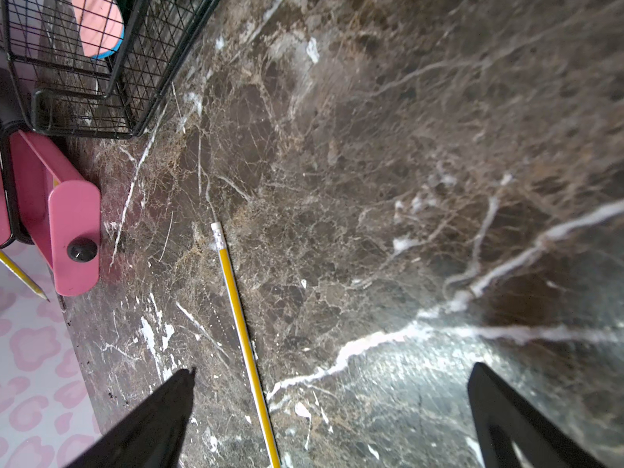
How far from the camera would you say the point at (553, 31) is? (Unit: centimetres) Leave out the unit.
8.4
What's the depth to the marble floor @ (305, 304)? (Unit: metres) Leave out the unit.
0.167
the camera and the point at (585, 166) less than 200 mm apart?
Yes
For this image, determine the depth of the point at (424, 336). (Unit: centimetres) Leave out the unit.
12.5
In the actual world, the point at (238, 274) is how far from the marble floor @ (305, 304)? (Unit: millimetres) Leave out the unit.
65
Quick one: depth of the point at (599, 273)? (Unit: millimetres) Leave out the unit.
86
